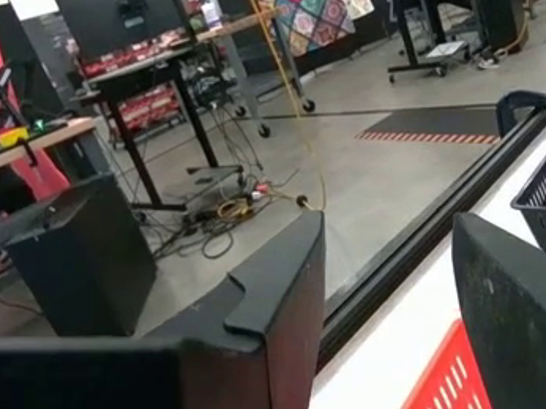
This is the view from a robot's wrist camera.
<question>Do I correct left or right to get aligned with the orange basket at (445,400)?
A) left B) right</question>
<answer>B</answer>
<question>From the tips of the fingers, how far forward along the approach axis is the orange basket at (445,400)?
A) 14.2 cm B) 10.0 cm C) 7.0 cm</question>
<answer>B</answer>
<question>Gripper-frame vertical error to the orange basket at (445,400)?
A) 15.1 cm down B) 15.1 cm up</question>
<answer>A</answer>
